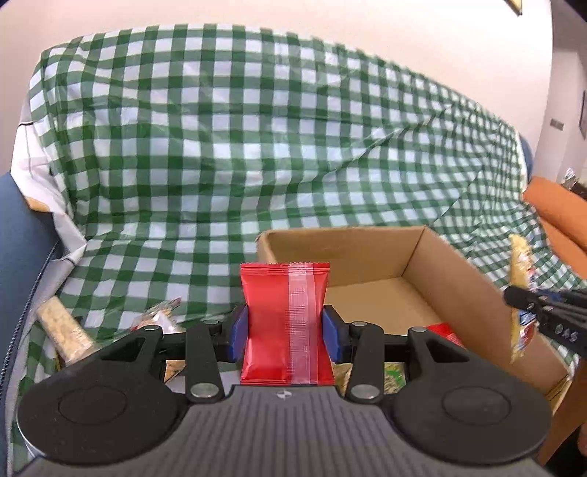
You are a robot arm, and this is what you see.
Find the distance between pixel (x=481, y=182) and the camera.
31.1 in

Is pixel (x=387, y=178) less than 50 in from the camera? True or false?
true

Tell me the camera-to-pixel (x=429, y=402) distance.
2.0 in

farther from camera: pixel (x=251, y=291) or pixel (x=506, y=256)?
pixel (x=506, y=256)

